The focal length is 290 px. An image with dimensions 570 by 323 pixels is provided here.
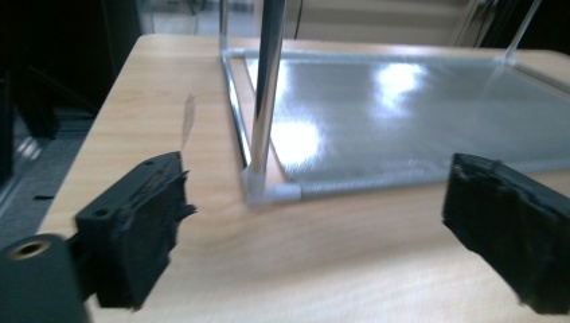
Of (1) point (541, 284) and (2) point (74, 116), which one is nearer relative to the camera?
(1) point (541, 284)

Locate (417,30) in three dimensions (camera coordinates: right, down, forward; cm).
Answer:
(76.9, -76.4, 168.6)

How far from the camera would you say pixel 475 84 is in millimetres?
414

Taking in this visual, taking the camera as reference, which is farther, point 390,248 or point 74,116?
point 74,116

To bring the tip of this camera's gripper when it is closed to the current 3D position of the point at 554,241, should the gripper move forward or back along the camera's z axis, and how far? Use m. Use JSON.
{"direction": "back", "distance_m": 0.050}

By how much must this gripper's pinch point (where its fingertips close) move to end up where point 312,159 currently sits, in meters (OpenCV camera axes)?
(0.012, -0.004, 0.119)

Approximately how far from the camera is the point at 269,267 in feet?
0.507

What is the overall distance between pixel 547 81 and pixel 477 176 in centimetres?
54.0

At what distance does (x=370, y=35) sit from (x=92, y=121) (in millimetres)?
1502

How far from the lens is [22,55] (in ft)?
3.432

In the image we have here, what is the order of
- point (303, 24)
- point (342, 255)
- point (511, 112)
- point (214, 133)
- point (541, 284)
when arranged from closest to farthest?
point (541, 284)
point (342, 255)
point (214, 133)
point (511, 112)
point (303, 24)

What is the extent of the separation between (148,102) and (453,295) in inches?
10.87

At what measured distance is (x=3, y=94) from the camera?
966mm

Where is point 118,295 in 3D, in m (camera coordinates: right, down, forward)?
(-0.038, 0.030, 0.065)

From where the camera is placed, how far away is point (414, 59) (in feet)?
1.508

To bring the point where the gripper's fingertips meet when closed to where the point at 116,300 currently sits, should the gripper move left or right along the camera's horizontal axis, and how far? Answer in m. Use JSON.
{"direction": "left", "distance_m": 0.049}

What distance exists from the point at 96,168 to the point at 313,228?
0.150 meters

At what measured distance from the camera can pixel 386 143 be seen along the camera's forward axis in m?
0.261

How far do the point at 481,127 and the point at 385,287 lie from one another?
0.243m

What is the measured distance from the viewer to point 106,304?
6.7 centimetres

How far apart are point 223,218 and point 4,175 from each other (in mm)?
1210

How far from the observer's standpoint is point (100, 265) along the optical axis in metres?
0.063

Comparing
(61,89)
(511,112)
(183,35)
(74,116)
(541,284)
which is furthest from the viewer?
(74,116)

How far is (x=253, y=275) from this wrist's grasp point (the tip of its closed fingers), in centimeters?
7.3

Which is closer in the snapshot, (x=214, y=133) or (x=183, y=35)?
(x=214, y=133)

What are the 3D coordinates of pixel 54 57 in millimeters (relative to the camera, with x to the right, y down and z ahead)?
(-897, -406, 1126)

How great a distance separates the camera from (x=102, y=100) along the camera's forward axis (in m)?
1.266
